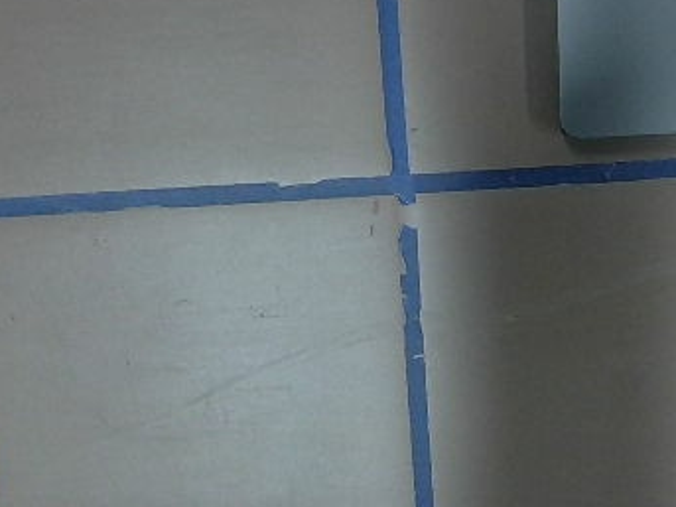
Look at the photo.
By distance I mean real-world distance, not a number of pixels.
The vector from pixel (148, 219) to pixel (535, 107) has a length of 8.1 in.
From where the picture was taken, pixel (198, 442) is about 20.0 in away.
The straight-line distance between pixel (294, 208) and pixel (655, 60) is 7.7 in.
